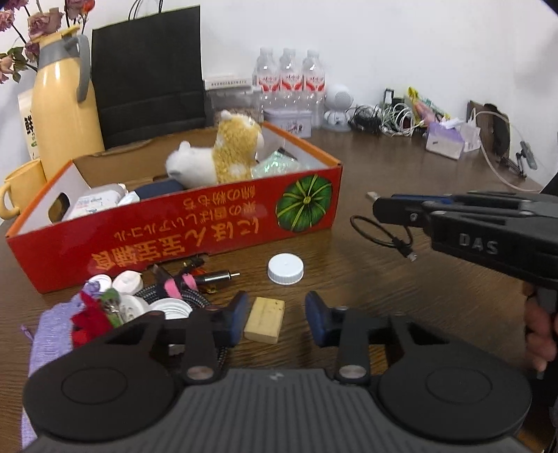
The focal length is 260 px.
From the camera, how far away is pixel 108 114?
0.437 meters

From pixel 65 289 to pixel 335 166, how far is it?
29.2 centimetres

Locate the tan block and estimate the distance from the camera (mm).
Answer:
(264,320), 166 mm

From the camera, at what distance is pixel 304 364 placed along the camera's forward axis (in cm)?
14.9

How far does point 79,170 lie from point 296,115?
464 millimetres

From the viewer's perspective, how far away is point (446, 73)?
71.2 cm

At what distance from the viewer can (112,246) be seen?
0.186 metres

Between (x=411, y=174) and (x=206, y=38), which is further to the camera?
(x=206, y=38)

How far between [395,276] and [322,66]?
0.652 metres

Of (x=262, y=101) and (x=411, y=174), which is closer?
(x=411, y=174)

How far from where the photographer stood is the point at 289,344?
0.534 feet

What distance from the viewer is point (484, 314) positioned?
0.169m

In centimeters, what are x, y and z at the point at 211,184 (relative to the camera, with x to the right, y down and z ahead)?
(-8.6, -6.3, 32.8)

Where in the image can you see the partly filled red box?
(195, 223)

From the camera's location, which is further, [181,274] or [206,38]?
[206,38]

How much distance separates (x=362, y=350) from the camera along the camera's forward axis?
0.070 m

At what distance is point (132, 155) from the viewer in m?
0.347

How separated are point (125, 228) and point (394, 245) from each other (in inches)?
9.72

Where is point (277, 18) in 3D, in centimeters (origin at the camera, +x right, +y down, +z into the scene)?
(-0.2, -56.0, 50.9)
